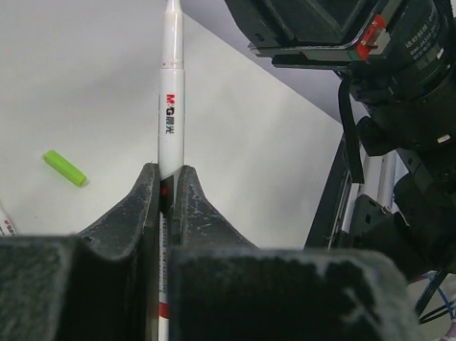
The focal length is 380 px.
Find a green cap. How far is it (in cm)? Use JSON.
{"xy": [52, 157], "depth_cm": 33.7}
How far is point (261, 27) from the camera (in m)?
0.172
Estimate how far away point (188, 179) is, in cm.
13.0
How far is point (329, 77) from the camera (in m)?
0.626
